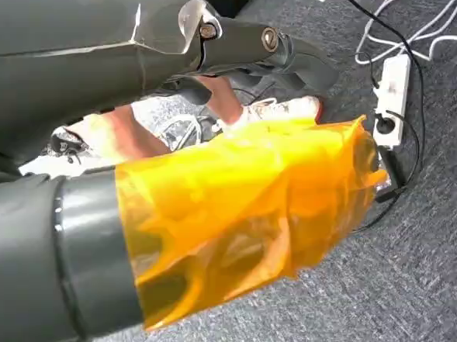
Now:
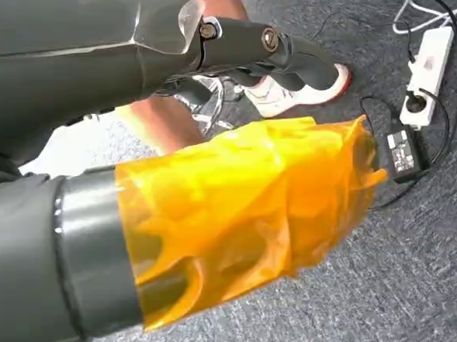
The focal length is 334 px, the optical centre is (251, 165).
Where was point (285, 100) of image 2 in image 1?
hidden
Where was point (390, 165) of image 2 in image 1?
hidden
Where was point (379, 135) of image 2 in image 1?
hidden
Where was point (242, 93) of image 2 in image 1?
[220, 131]
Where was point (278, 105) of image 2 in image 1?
hidden
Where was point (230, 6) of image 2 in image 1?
hidden
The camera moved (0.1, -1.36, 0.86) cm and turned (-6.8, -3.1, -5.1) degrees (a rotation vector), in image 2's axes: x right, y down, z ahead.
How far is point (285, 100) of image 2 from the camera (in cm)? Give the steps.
Same point in image 1: hidden, so can't triangulate
Depth by eye ≈ 82.7 cm
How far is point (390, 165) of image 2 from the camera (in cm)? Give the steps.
Same point in image 1: hidden, so can't triangulate
Depth by eye ≈ 61.1 cm
